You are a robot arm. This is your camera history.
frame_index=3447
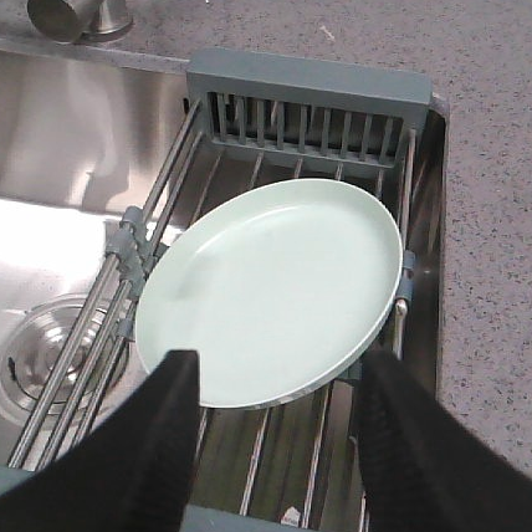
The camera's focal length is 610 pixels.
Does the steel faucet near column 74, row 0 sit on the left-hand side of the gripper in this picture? Yes
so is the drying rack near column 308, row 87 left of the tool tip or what No
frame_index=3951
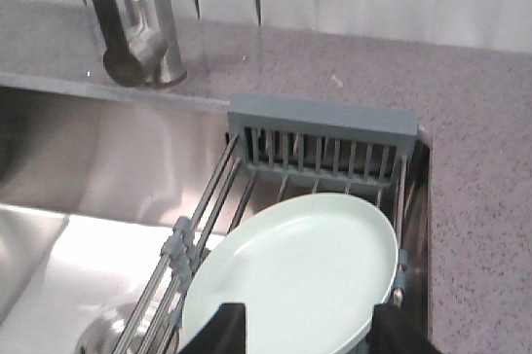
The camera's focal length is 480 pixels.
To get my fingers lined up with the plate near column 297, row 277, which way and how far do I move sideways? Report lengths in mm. 9 mm to the left, roughly.
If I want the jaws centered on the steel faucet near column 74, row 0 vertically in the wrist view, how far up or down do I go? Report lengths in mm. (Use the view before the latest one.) Target offset 70 mm up.
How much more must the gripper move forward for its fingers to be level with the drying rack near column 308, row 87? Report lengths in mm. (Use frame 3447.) I'd say 354 mm.
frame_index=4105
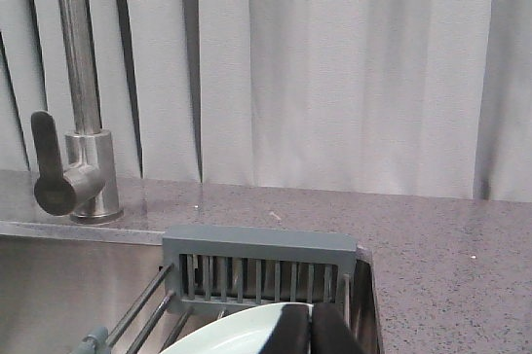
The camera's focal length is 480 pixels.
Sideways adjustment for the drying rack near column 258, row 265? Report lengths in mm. 46 mm to the left, approximately.
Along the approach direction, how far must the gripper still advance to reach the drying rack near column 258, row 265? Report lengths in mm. Roughly 299 mm ahead of the tips.
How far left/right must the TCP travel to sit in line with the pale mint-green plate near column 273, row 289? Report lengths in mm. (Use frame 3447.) Around 5 mm to the left.
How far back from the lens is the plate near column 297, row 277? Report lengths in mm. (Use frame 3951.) That's 377 mm.
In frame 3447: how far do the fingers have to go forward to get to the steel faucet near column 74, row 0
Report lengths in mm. I'd say 358 mm.
